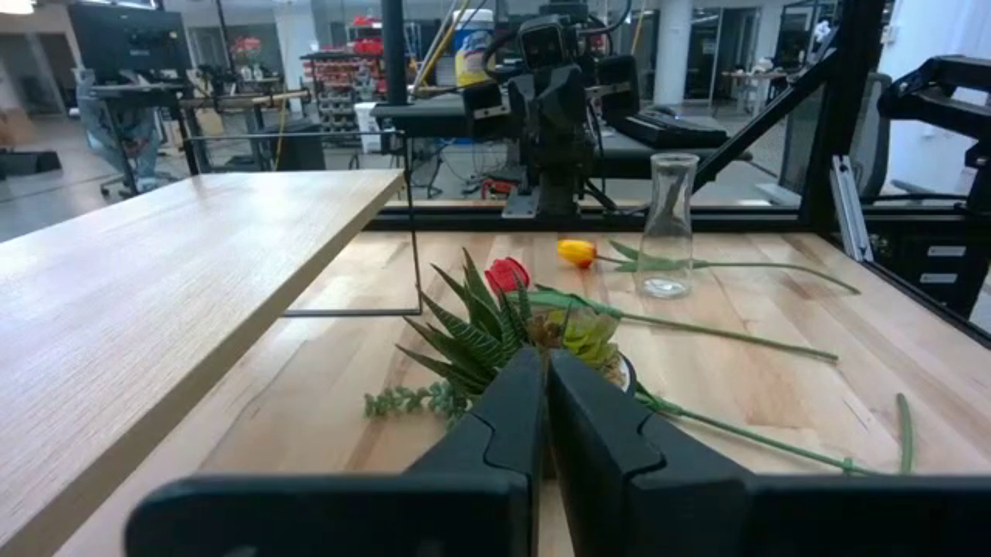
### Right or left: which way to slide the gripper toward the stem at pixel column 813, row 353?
right

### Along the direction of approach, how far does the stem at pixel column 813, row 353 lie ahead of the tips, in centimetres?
Approx. 30.5 cm.

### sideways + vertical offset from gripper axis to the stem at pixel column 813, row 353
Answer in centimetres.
27.2 cm to the right / 15.7 cm down.

